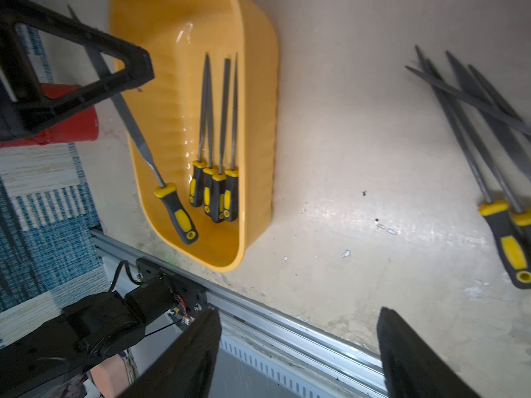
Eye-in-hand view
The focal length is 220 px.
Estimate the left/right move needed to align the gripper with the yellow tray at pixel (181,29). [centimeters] I'd say 13.6cm left.
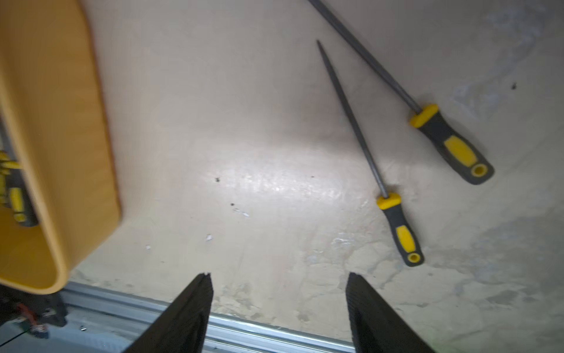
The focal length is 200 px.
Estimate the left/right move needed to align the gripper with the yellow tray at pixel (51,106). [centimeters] I'd say 15.2cm left.
